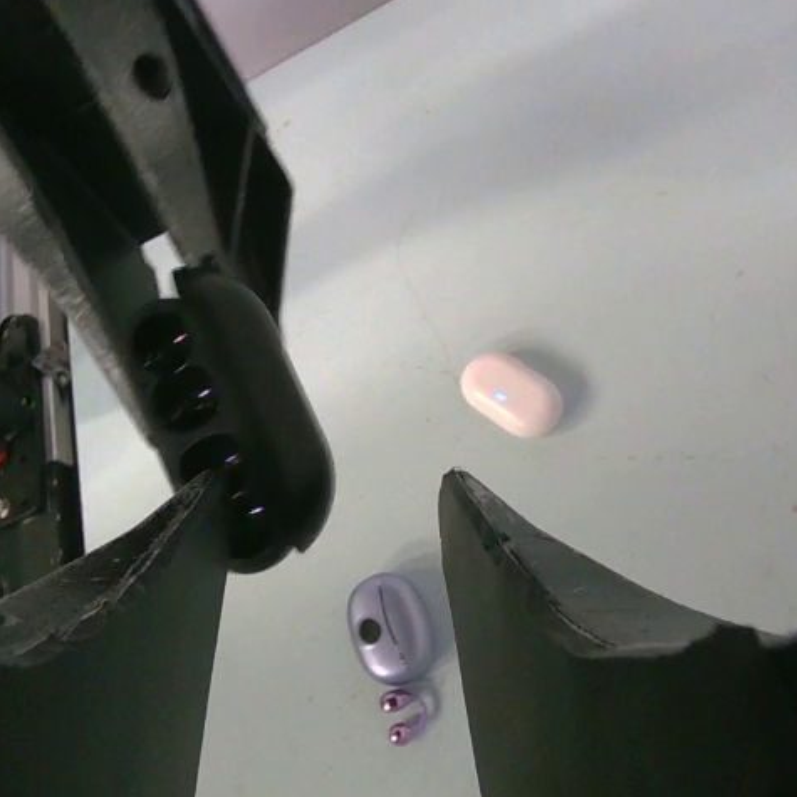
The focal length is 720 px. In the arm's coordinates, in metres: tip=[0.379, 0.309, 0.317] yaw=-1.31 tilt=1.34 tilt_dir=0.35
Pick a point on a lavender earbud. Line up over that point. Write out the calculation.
Lavender earbud: at (398, 698)
Going straight down, the gripper lands at: (337, 484)
Offset right in the picture ≈ -0.077 m (as if seen from straight overhead; perspective puts the point's pixel right of the landing spot)
Offset up in the picture ≈ -0.028 m
Picture right, in the arm's axes = (cos(yaw), sin(yaw)) = (cos(-1.31), sin(-1.31)) = (0.258, -0.966)
Picture up, in the arm's axes = (-sin(yaw), cos(yaw)) = (0.966, 0.258)
Move = offset right × picture right + offset up × picture up = -0.077 × (0.258, -0.966) + (-0.028) × (0.966, 0.258) = (-0.047, 0.067) m
Goal = tip + move = (0.379, 0.309) + (-0.047, 0.067) = (0.332, 0.376) m
Distance to move = √((-0.047)² + 0.067²) = 0.082 m
Lined up to begin with (within 0.02 m)? 0.082 ≥ 0.02, so no
